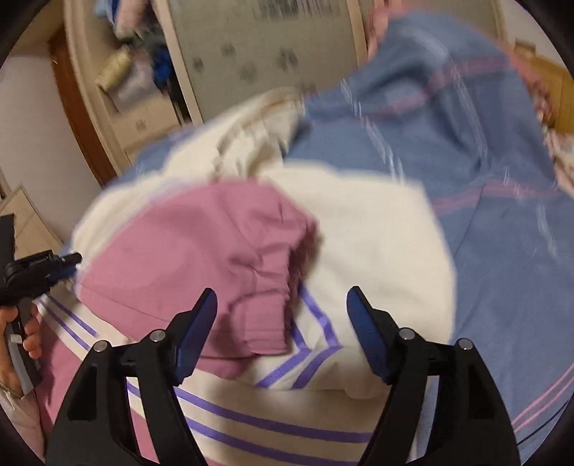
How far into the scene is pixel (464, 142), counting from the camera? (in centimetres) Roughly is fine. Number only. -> 31
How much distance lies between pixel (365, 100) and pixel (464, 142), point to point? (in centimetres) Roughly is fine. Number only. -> 27
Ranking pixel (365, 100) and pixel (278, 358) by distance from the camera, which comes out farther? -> pixel (365, 100)
